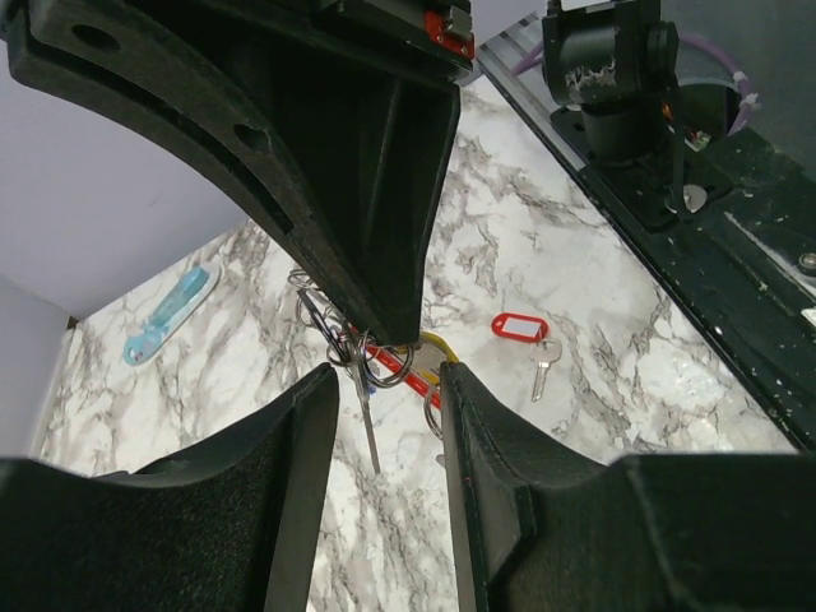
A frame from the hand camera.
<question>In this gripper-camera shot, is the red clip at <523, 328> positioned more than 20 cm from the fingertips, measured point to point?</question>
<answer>yes</answer>
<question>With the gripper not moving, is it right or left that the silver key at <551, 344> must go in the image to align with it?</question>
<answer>left</answer>
